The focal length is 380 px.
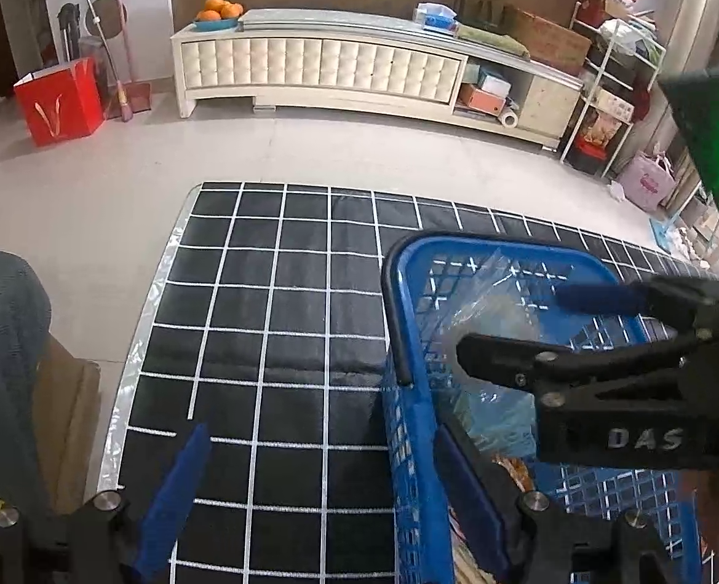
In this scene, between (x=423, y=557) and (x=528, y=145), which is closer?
(x=423, y=557)

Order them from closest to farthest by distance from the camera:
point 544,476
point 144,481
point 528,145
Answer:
point 144,481 → point 544,476 → point 528,145

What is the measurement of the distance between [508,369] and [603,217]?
1640mm

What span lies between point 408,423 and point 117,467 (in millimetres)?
212

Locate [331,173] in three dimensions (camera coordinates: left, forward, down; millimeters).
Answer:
(86, 1181, -385)

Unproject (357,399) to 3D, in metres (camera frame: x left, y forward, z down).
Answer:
(0.001, 0.276, 0.080)

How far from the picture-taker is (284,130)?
132.0 centimetres

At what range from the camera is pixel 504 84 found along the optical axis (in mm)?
1347

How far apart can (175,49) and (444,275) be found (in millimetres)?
1475

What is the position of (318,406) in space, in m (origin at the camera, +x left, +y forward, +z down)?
(0.029, 0.267, 0.084)

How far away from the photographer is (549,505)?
6.8 cm

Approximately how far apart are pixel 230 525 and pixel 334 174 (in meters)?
1.118

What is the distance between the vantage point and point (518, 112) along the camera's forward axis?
144.5 cm

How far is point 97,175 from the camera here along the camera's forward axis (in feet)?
3.526

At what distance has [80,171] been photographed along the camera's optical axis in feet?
3.561

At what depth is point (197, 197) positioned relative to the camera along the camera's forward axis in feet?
1.278

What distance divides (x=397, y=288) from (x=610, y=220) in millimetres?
1650

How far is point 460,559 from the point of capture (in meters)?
0.159

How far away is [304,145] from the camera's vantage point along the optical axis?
4.167ft

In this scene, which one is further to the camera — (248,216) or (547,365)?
(248,216)

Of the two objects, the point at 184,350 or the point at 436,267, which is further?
the point at 184,350

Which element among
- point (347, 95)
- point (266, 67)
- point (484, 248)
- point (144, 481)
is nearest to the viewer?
point (144, 481)

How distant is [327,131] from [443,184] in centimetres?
48.4
